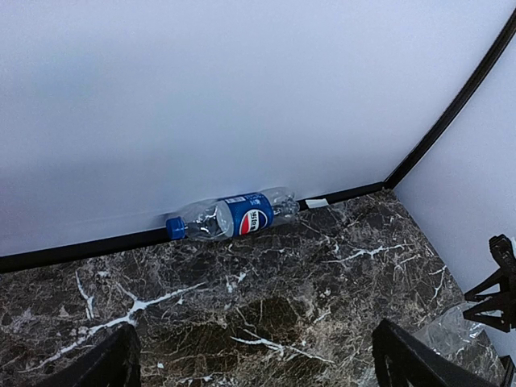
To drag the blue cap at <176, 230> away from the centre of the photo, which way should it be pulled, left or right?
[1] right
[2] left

2

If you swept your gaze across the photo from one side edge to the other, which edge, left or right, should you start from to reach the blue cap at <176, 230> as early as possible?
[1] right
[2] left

2

